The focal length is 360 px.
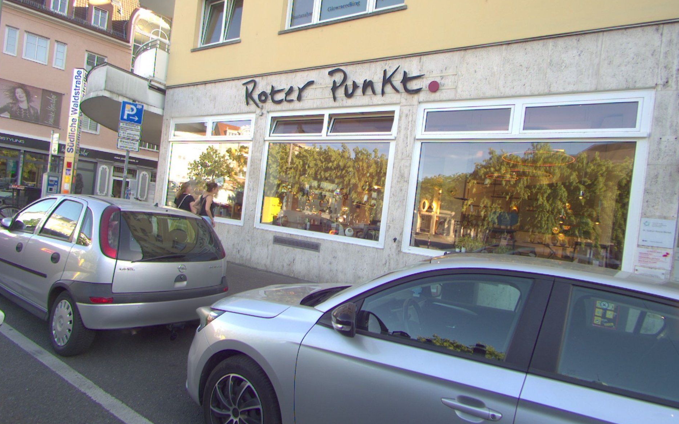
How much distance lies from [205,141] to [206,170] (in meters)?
2.19

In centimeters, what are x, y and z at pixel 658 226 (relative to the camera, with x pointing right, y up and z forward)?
(417, -18, 467)

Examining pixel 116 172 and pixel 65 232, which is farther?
pixel 116 172

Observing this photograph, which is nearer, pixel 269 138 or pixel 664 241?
pixel 664 241

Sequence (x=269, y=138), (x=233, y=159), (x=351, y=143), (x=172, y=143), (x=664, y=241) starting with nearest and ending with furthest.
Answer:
(x=664, y=241) < (x=351, y=143) < (x=269, y=138) < (x=172, y=143) < (x=233, y=159)

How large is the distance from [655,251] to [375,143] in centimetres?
446

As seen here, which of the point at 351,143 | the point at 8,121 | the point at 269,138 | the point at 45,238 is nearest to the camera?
the point at 45,238

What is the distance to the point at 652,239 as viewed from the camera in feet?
15.4

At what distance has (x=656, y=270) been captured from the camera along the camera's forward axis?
183 inches

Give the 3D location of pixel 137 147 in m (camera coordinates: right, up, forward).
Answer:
(-4.28, 1.32, 7.62)

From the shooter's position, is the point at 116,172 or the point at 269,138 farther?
the point at 116,172

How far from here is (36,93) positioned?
71.7 ft

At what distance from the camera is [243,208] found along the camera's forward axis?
377 inches

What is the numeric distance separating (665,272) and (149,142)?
17.4 metres

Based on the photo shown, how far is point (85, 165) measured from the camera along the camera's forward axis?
23.8 metres

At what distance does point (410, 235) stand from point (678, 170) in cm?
367

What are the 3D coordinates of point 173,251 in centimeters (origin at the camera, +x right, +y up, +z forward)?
(-168, -38, 360)

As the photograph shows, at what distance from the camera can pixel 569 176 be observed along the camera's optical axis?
12184mm

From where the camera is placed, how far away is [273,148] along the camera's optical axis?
8508mm

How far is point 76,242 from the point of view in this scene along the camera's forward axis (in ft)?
10.9

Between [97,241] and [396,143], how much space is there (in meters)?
4.94

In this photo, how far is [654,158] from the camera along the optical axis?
4.72 m

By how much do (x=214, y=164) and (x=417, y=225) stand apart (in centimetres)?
749
